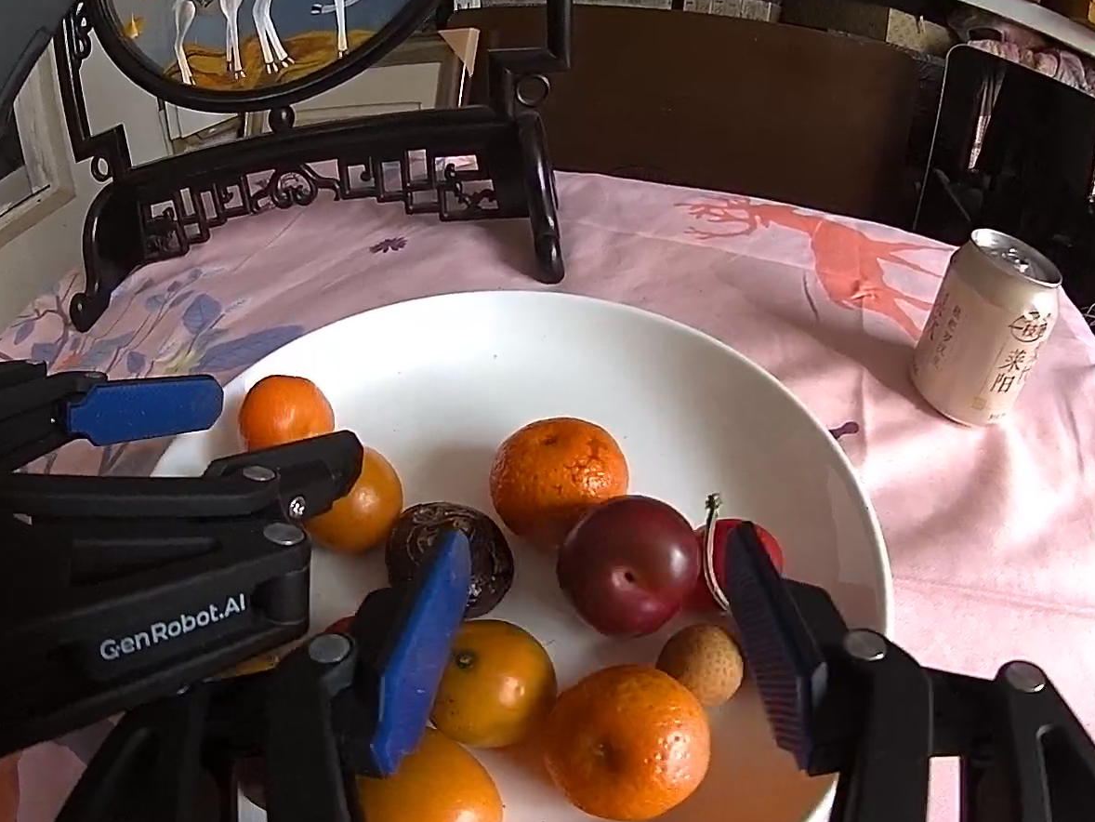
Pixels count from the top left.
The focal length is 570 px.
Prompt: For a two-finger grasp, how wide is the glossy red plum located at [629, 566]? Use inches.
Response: 1.5 in.

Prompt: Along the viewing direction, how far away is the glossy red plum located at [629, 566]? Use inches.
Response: 5.7 in.

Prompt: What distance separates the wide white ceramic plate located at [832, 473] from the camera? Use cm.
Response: 18.6 cm.

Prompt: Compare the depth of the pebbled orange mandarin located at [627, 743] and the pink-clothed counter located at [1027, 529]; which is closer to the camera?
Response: The pebbled orange mandarin.

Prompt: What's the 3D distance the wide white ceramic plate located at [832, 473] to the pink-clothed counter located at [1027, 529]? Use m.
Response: 0.112 m.

